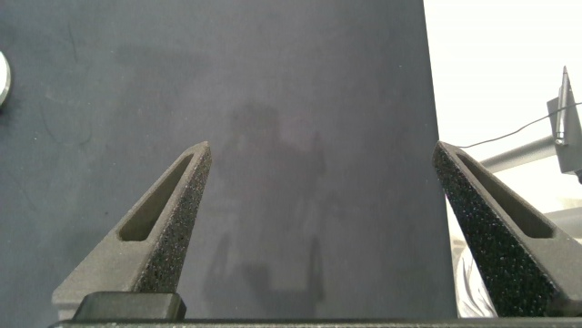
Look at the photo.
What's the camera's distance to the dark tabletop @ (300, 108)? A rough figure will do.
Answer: 38 centimetres
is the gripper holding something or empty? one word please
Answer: empty
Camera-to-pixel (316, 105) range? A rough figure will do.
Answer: 39 centimetres
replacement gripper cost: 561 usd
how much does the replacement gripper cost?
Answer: 561 usd
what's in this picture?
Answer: two dark gripper fingers reach out over a mostly bare dark surface with a faint shadow or reflection on it, and there's a bright area with a thin cable off to the right.
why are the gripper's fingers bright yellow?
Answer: they aren't yellow, they're a dark speckled grey.
